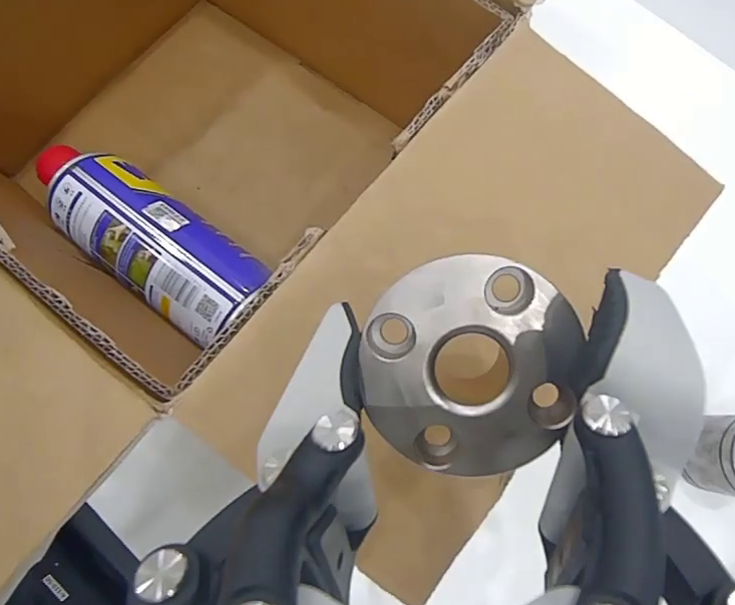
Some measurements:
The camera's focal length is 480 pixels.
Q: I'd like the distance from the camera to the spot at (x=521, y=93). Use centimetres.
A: 20.6 centimetres
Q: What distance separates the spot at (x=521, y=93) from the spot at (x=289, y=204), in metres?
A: 0.211 metres
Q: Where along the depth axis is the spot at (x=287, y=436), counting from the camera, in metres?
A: 0.093 metres
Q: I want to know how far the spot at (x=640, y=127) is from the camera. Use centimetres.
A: 20.0 centimetres
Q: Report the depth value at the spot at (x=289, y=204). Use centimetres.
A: 37.4 centimetres
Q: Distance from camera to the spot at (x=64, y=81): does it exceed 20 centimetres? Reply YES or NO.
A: YES
